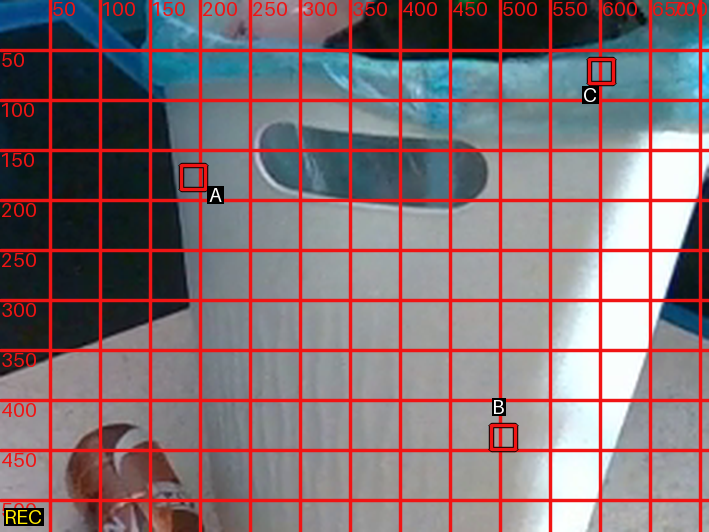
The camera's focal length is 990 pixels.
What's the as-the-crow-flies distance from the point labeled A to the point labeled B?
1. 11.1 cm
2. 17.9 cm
2. 17.9 cm
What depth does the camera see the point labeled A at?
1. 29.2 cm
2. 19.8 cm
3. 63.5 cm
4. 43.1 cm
4. 43.1 cm
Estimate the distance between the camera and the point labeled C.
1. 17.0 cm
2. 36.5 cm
2. 36.5 cm
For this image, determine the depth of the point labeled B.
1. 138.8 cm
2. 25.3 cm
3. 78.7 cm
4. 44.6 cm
4. 44.6 cm
